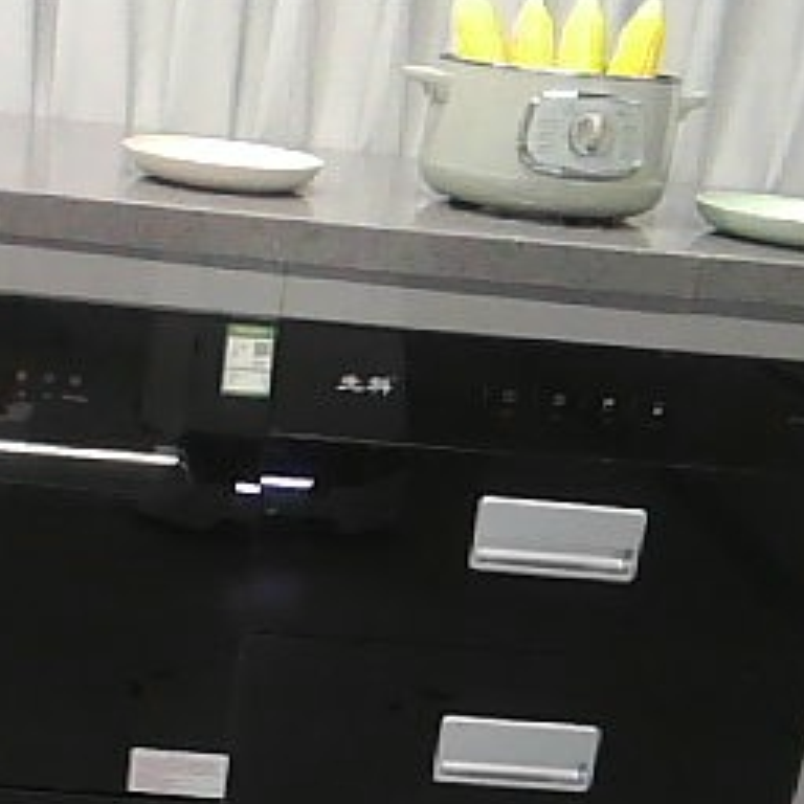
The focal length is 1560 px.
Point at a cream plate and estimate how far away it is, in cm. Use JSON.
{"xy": [224, 158], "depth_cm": 155.6}
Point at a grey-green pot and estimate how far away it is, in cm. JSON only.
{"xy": [551, 146], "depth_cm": 142.6}
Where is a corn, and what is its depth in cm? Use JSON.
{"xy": [535, 39], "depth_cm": 157.8}
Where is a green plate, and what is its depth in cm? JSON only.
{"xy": [799, 221], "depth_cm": 144.1}
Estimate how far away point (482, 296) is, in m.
1.40
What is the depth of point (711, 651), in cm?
155.1
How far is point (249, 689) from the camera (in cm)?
154.9
